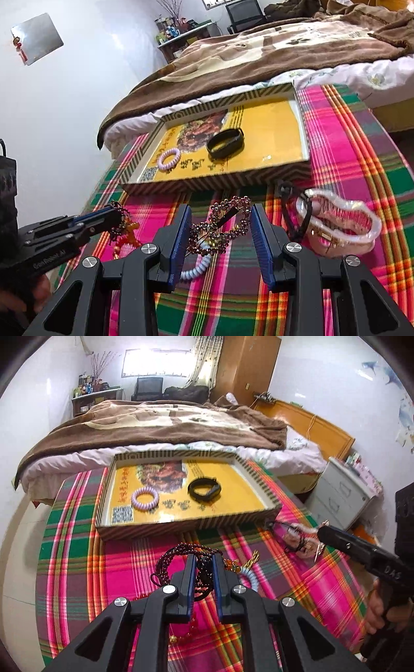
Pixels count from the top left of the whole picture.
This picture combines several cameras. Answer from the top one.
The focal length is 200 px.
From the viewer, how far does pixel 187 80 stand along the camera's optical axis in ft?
3.00

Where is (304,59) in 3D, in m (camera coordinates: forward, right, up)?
(0.622, 0.367, 0.411)

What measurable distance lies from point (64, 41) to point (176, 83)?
4.020 ft

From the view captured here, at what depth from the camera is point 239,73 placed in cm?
72.8

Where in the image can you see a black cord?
(289,208)

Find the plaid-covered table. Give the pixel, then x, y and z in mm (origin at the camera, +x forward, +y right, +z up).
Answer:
(384, 201), at (155, 194, -41)

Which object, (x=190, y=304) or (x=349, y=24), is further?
(x=349, y=24)

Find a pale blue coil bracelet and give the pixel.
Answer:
[196, 269]

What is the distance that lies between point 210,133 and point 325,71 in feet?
1.41

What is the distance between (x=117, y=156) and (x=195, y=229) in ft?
2.88

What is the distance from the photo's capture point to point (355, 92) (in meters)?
0.45

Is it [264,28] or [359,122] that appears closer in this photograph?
[359,122]

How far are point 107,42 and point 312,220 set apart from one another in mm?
2169

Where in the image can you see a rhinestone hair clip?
(224, 227)

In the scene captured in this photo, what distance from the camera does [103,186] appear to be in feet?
1.47

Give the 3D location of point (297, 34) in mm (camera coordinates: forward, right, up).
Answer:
(957, 552, 831)

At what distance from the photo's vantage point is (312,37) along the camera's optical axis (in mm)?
824

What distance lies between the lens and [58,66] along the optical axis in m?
1.10

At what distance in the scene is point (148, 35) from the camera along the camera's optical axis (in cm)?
208.7

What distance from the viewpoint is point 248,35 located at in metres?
1.39

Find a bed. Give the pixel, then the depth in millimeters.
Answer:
(286,48), 761 millimeters

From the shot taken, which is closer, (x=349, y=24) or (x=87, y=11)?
(x=349, y=24)
